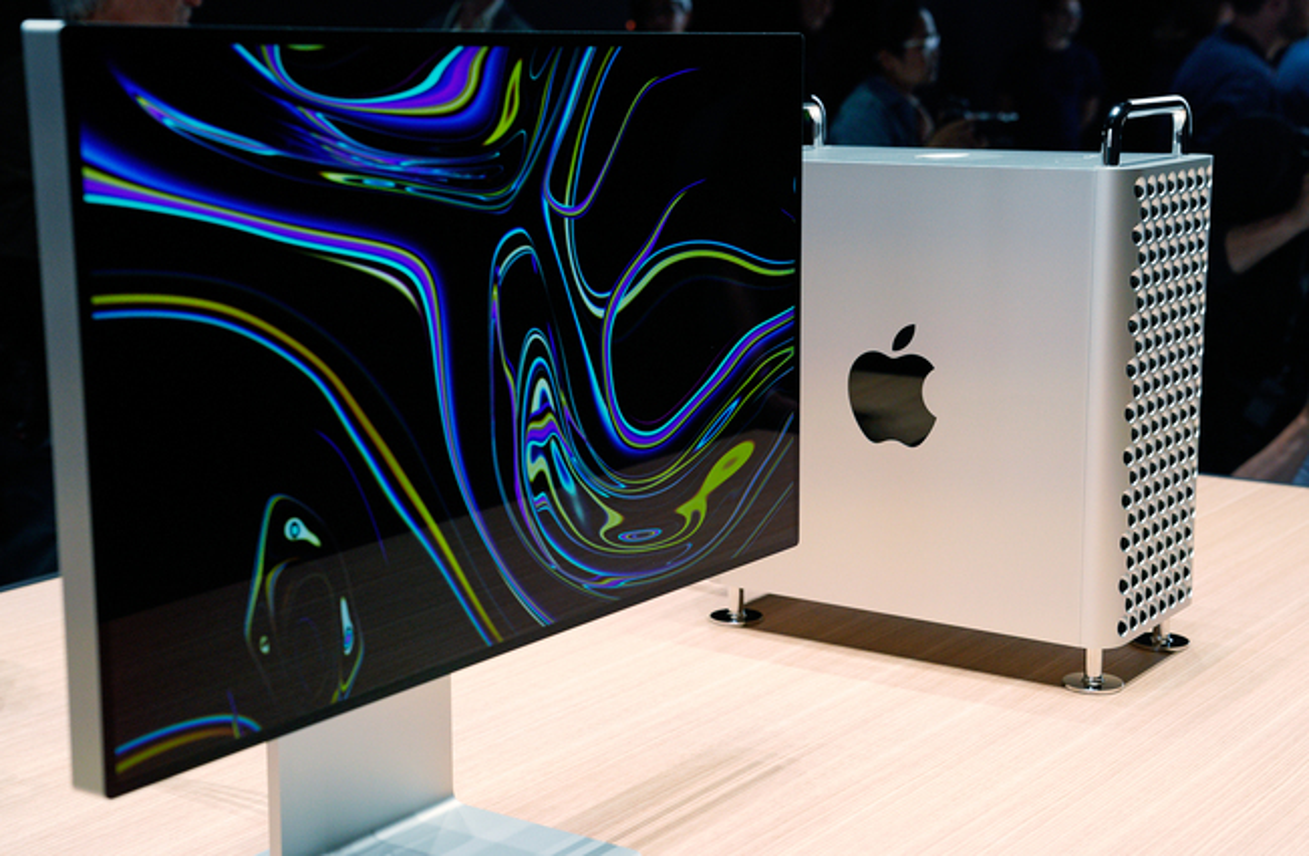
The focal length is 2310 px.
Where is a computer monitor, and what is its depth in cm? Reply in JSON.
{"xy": [397, 357], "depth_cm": 148.2}
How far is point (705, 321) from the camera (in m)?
1.691
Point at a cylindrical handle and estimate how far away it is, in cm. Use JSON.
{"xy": [1144, 111], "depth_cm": 205.6}
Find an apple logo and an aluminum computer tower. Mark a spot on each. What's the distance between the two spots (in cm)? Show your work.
Apple logo: at (891, 393), depth: about 214.5 cm
Aluminum computer tower: at (1001, 389), depth: about 208.1 cm
Difference in the image plane: about 9.3 cm
Depth difference = 214.5 - 208.1 = 6.4 cm
Total distance = sqrt(difference in the image plane^2 + depth difference^2) = sqrt(9.3^2 + 6.4^2) = 11.3 cm
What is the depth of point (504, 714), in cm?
199.5
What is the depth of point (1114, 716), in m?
2.006
